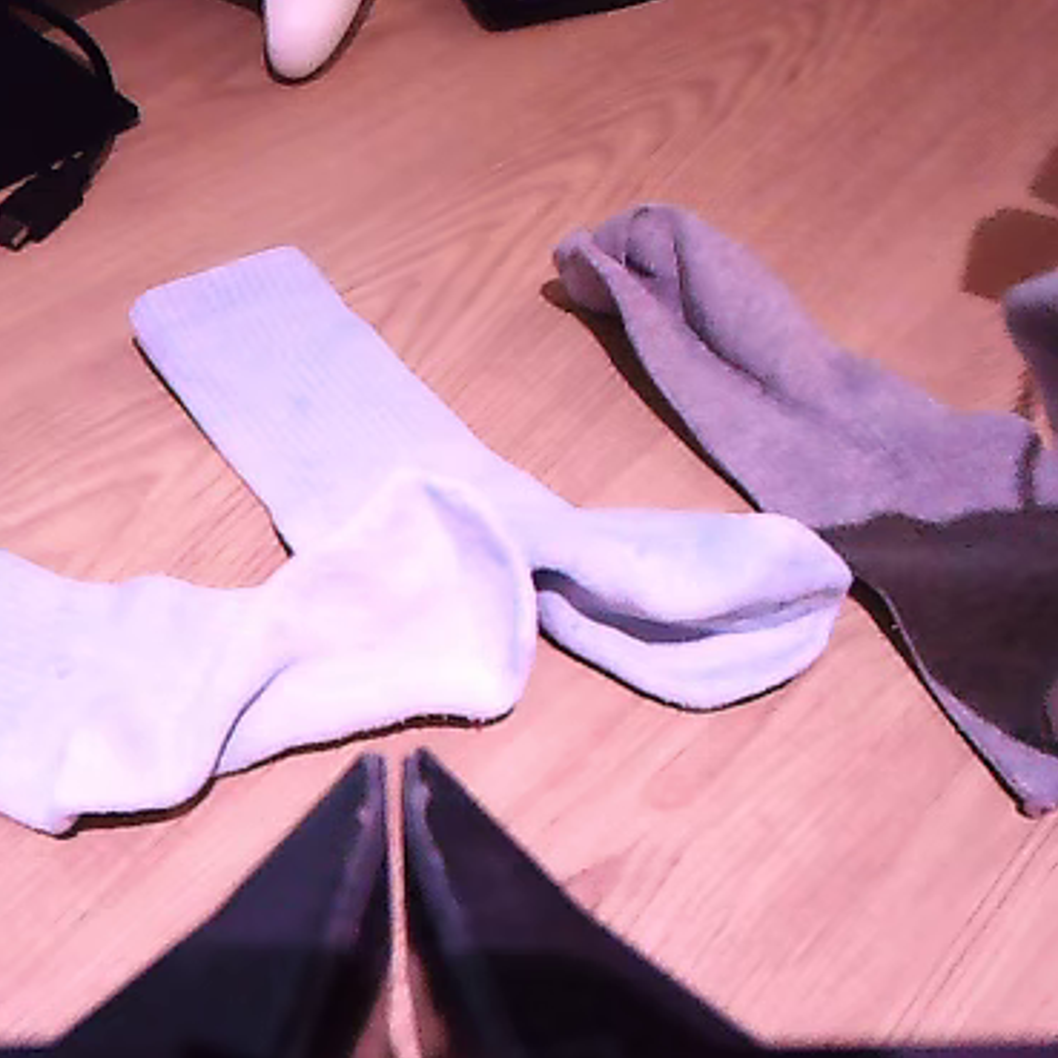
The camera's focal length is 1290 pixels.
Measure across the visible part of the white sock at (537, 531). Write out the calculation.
Actual size ≈ 23.4 cm
Opposite edges: (134, 312), (796, 672)
Apparent size = √((796 - 134)² + (672 - 312)²) = 754 px
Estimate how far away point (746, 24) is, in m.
0.57
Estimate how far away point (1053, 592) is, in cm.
35.4
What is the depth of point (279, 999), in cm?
8.5
